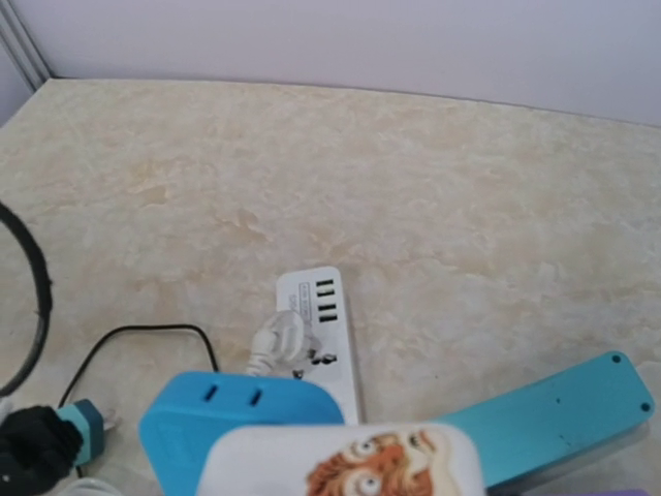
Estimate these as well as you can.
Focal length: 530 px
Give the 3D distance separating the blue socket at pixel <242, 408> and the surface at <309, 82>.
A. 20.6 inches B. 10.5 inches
A

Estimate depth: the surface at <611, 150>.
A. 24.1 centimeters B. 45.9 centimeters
B

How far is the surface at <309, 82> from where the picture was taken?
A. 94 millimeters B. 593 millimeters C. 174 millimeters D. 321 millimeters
B

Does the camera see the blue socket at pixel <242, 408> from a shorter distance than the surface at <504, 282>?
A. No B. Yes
B

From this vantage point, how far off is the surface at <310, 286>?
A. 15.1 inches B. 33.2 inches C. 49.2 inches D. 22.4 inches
A

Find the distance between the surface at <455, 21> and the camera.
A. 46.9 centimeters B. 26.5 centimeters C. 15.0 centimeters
A

